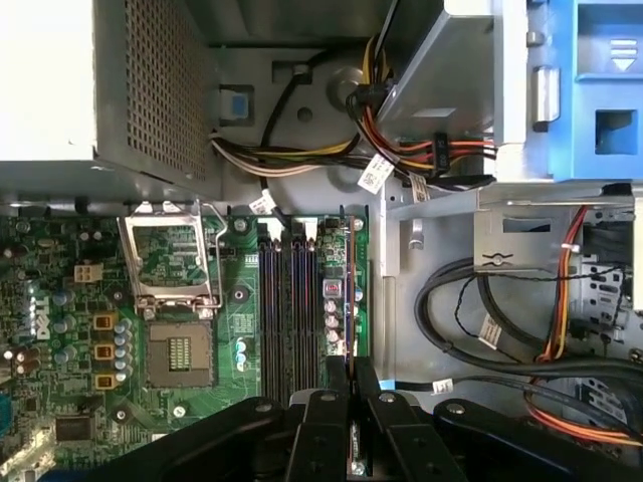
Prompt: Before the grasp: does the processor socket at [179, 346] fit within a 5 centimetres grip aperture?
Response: yes

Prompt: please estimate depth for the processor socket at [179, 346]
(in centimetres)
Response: around 24.5 centimetres

